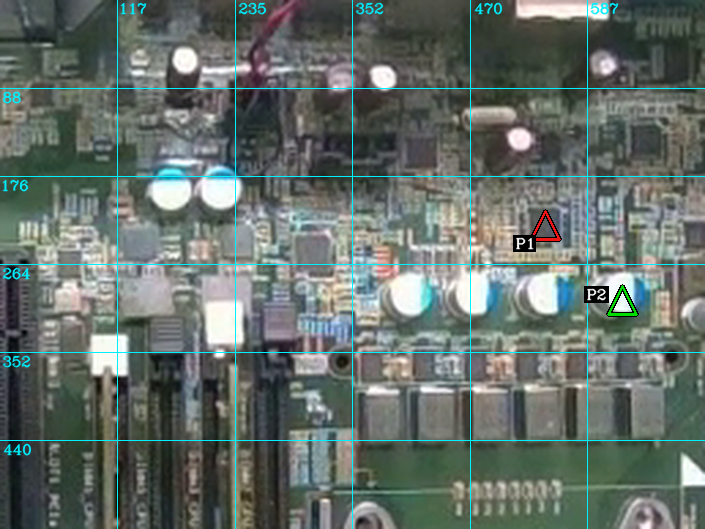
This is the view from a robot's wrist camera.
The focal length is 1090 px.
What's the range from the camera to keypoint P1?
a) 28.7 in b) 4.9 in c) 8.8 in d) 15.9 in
c
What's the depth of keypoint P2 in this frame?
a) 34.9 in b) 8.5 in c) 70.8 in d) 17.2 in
b
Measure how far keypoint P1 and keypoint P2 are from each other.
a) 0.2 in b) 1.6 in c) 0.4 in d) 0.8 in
d
